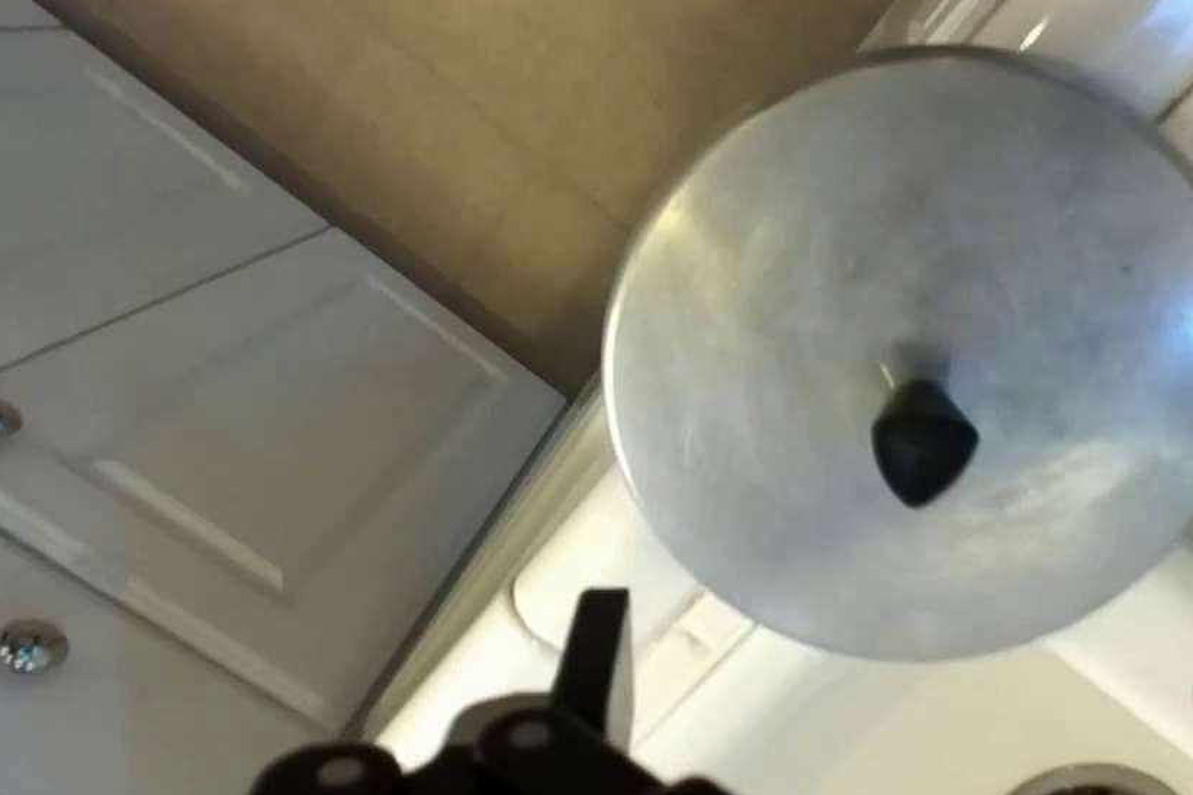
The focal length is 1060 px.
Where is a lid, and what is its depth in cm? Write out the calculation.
Location: (926, 354)
Edge pixels: (784, 102), (1073, 620)
Apparent span = sqrt((1073 - 784)**2 + (620 - 102)**2) = 593 px
Physical span ~ 13.8 cm
Distance from the camera = focal length * physical span / apparent span = 1060 * 13.8 / 593 = 24.7 cm
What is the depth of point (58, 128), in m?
0.897
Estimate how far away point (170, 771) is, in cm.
53.1
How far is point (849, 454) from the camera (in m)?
0.240
